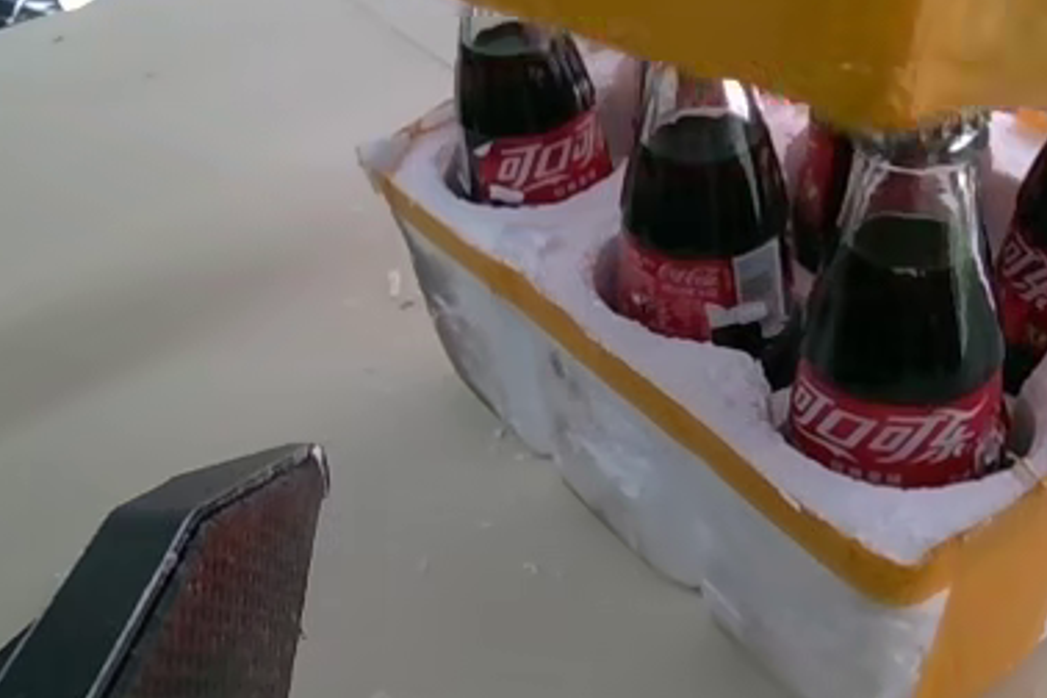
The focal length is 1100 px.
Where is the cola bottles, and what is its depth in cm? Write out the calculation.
Position in the image: (893, 350)
Endpoints: (805, 313), (993, 296)
Size in pixels = √((993 - 805)² + (313 - 296)²) = 189 px
True size ≈ 4.0 cm
Distance from the camera = focal length × true size / size in pixels = 1100 × 4.0 / 189 = 23.3 cm
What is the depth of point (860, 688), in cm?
28.1
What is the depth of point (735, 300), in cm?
29.2
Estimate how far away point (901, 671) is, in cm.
26.8
